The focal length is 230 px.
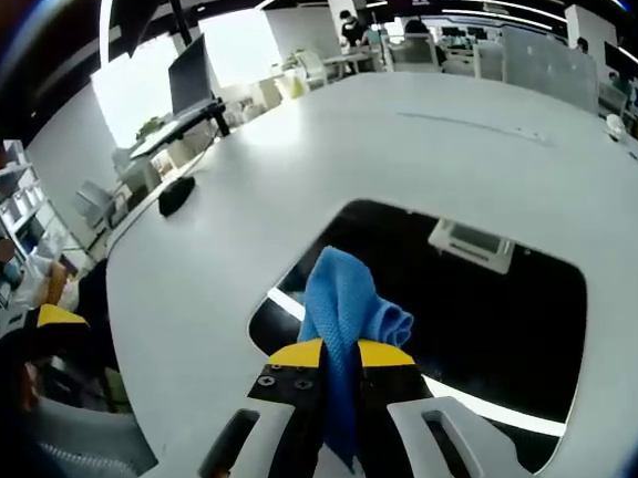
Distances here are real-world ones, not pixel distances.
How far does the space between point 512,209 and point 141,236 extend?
0.526 meters

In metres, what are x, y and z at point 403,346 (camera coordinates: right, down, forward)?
(0.048, 0.062, 0.118)

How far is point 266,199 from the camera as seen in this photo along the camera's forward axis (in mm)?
272

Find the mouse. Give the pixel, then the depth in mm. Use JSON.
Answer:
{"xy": [176, 196], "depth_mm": 346}

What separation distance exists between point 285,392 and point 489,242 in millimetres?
167

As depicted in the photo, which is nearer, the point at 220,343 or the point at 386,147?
the point at 220,343

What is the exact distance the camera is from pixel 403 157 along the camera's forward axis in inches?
10.27

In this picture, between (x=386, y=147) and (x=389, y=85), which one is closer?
(x=386, y=147)

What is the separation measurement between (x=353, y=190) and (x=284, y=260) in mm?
103

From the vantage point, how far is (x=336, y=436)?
0.073 metres

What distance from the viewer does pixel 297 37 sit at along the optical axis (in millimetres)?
3904

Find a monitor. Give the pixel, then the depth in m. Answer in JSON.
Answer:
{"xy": [189, 76], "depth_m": 0.542}

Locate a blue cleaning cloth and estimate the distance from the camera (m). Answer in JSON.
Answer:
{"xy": [346, 298], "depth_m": 0.116}

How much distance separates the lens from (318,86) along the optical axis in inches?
116.46

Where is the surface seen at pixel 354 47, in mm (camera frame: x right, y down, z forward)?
(603, -3465, 3131)

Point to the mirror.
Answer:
(492, 320)

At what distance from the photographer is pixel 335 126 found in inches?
15.42

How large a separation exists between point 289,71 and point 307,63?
17.17 inches

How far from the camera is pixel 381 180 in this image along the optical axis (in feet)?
0.780

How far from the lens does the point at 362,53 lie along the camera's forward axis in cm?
292.3
